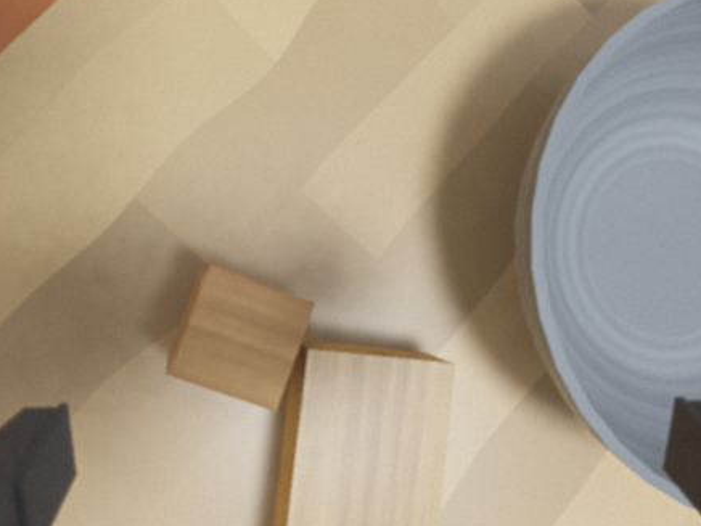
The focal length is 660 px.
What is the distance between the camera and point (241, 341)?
6.35 inches

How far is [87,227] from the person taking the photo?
0.178 meters

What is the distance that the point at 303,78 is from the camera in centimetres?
19.3

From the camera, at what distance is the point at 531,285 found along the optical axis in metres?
0.165

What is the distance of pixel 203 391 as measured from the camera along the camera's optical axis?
18.7cm

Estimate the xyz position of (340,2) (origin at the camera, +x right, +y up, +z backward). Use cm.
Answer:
(-0.3, 7.8, -19.5)

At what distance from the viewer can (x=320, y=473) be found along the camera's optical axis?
6.89 inches

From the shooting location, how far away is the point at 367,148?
19.8cm

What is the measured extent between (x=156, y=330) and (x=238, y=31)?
0.292 feet

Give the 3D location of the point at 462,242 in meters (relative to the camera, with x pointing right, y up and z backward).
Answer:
(0.034, 0.007, -0.206)

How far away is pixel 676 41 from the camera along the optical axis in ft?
0.641

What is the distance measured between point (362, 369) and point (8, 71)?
12.5 cm
